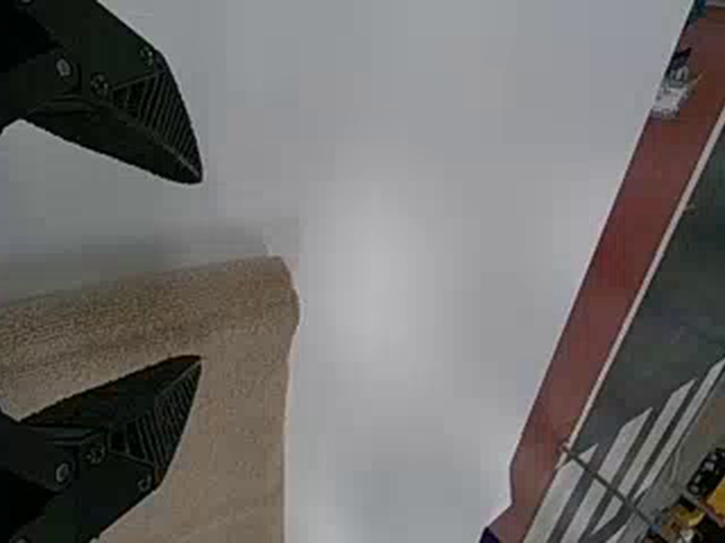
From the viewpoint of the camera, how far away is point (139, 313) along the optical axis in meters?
0.261

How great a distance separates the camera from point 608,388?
347.3cm

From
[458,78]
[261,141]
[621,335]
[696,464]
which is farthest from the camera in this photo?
[696,464]

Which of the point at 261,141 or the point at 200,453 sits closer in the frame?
the point at 261,141

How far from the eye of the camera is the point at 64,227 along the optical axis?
23.1 centimetres

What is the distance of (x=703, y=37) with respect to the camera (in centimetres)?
218.9

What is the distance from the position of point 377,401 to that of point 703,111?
282.6cm

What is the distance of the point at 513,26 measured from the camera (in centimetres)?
32.0

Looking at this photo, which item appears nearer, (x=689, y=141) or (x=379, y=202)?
(x=379, y=202)

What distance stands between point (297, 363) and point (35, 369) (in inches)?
6.39

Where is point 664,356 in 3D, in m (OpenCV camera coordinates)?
(2.478, 0.697, 3.907)

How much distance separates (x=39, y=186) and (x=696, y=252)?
3.913 meters

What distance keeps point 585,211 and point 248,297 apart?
359mm

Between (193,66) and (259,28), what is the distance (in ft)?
0.121

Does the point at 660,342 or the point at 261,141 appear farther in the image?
the point at 660,342

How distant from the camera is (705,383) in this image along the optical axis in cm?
519.4

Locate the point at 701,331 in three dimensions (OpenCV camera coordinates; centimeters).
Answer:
(299.2, 53.1, 419.4)

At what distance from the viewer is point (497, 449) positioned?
2.108 ft

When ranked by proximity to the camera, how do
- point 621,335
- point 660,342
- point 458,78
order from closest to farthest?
point 458,78 < point 621,335 < point 660,342

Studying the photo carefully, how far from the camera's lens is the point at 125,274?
258 millimetres

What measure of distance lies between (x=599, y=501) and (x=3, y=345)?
18.435 feet

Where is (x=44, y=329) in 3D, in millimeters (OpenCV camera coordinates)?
(-153, 28, 240)

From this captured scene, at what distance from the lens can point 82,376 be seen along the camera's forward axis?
251 millimetres
